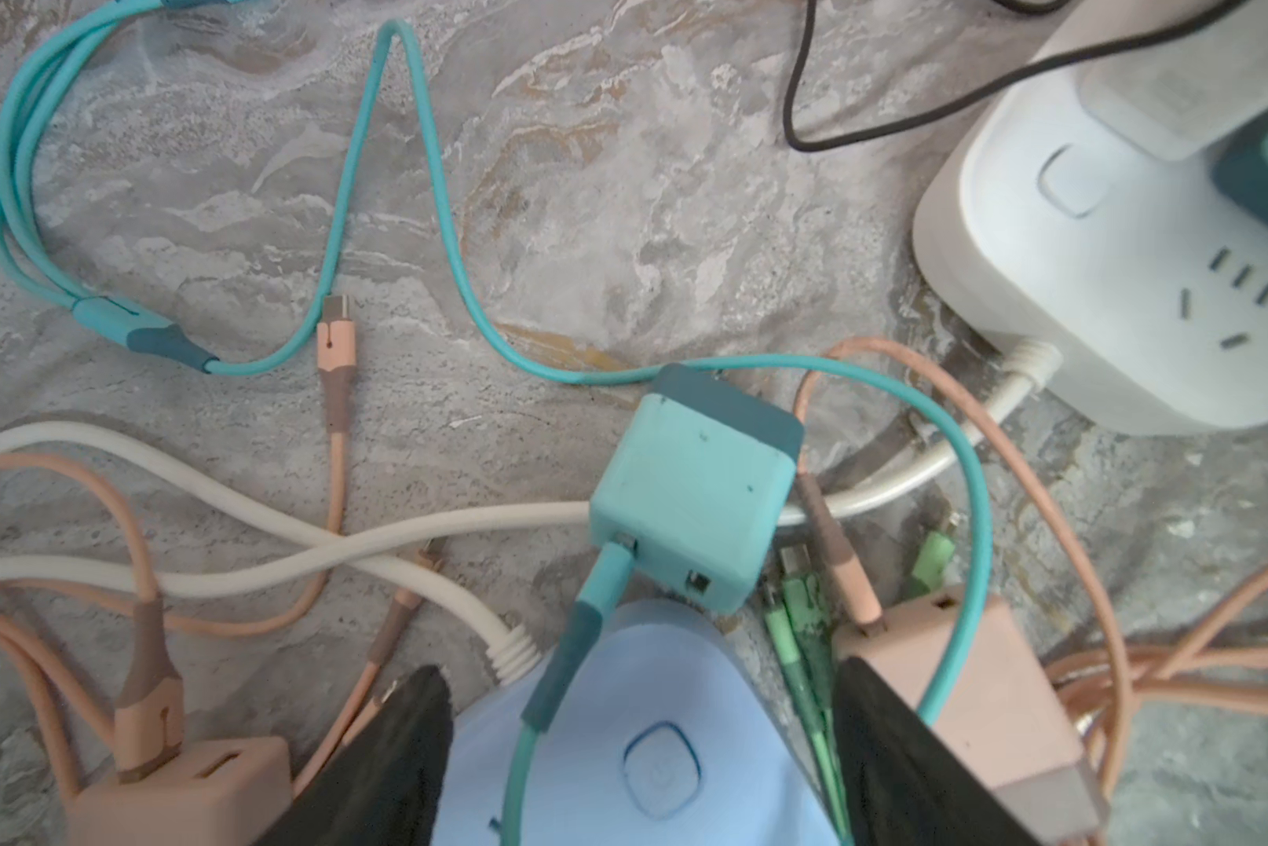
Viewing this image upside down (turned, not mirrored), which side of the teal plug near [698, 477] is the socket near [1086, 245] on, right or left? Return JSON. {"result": "left"}
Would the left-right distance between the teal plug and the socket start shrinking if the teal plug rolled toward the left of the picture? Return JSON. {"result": "no"}
